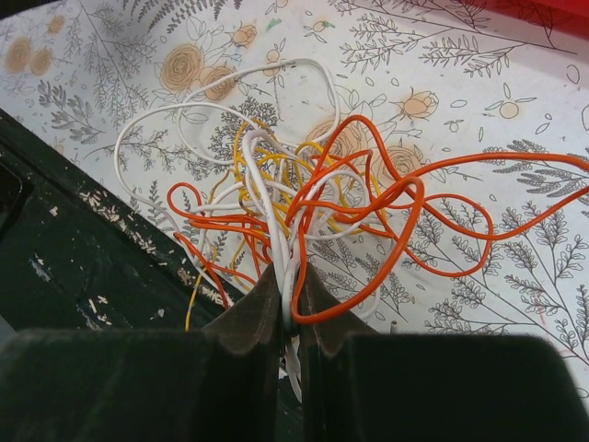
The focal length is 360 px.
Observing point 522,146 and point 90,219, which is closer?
point 522,146

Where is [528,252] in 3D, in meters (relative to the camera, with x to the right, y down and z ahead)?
(0.117, 0.014, 0.179)

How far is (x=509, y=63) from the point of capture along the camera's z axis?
19.6 centimetres

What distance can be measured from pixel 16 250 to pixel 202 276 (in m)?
0.197

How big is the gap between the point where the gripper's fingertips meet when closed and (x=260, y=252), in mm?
83

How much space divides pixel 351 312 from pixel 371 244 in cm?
11.9

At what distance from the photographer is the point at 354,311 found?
0.672 ft

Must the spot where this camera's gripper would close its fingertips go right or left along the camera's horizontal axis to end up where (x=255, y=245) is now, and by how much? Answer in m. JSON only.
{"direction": "left", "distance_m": 0.024}

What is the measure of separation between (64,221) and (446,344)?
0.349 metres

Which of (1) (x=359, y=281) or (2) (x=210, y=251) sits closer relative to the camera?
(1) (x=359, y=281)

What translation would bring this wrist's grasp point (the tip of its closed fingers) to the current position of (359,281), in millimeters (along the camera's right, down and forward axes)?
(38, 13, 58)

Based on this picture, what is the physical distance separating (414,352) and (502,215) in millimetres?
182

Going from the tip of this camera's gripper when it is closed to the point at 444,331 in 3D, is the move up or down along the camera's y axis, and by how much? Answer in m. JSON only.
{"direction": "down", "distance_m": 0.036}

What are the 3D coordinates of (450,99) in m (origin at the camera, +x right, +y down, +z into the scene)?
(0.088, -0.071, 0.204)

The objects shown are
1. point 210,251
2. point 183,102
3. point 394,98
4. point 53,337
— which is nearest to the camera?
point 53,337

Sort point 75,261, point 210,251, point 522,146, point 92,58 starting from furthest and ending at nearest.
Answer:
point 92,58 > point 75,261 > point 210,251 > point 522,146

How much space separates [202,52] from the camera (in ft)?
0.905

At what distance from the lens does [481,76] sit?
0.656ft

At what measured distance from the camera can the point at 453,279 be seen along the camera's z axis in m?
0.190

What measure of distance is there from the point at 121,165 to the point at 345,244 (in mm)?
195

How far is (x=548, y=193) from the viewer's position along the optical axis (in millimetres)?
180

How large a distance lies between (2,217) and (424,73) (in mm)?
373

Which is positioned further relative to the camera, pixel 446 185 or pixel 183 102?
pixel 183 102

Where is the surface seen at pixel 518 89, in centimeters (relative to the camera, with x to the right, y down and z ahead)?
(12.0, -7.3, 19.2)

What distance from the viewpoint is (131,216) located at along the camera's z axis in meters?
0.287

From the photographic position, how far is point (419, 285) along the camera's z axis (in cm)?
19.5

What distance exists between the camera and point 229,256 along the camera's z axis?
0.240m
